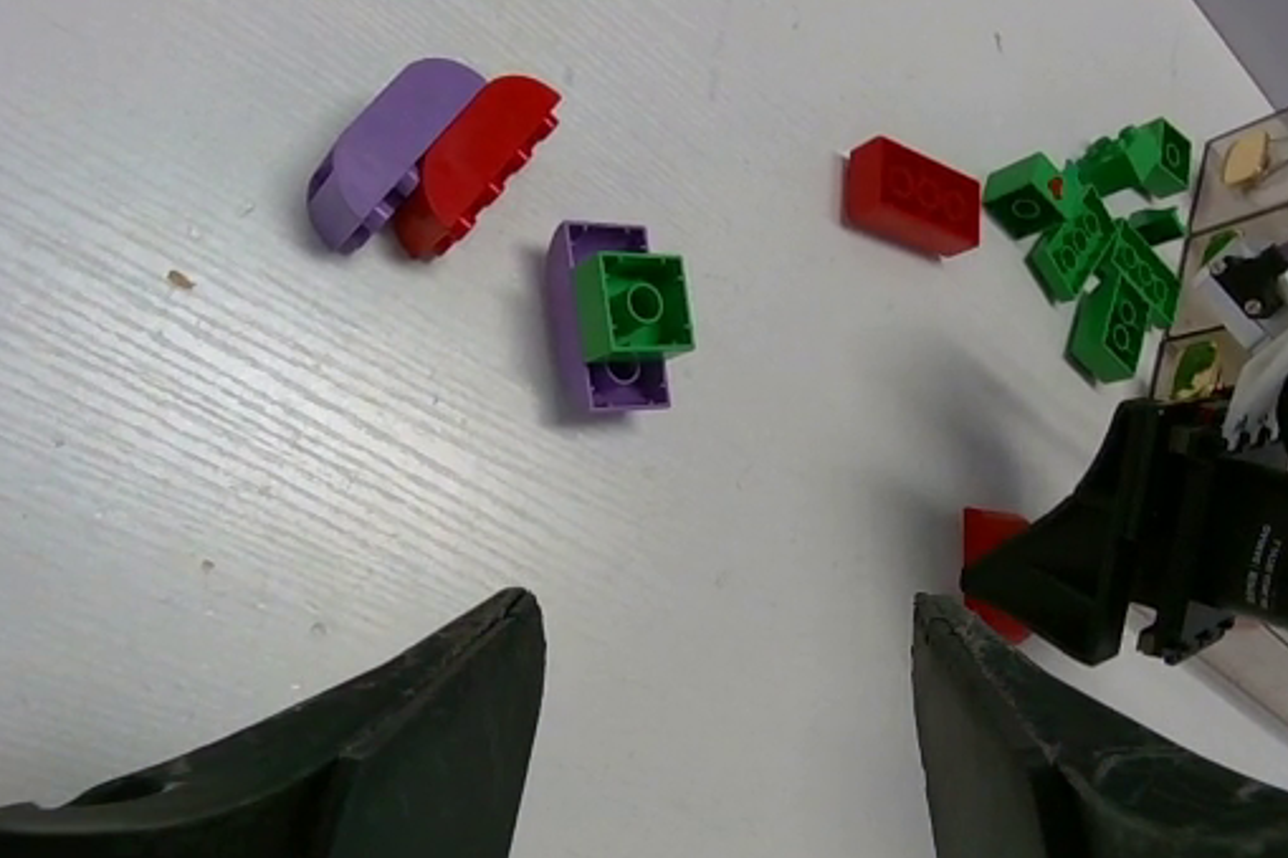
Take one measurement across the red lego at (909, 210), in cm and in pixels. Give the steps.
True size ≈ 3.7 cm
Edges: (898, 241), (930, 158)
Size in pixels = √((930 − 898)² + (241 − 158)²) = 89 px
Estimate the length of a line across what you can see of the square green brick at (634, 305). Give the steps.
True size ≈ 3.6 cm
Edges: (576, 308), (687, 303)
Size in pixels = √((687 − 576)² + (308 − 303)²) = 111 px
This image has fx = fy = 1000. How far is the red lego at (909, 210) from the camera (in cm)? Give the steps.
Depth = focal length × true size / size in pixels = 1000 × 3.7 / 89 = 41.6 cm
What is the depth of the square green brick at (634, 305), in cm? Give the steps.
Depth = focal length × true size / size in pixels = 1000 × 3.6 / 111 = 32.4 cm
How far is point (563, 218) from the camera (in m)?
0.348
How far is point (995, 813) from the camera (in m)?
0.095
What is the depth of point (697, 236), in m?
0.382
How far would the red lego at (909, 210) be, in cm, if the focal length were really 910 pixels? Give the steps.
Depth = focal length × true size / size in pixels = 910 × 3.7 / 89 = 37.8 cm
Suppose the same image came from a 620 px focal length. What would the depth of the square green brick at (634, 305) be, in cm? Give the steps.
Depth = focal length × true size / size in pixels = 620 × 3.6 / 111 = 20.1 cm
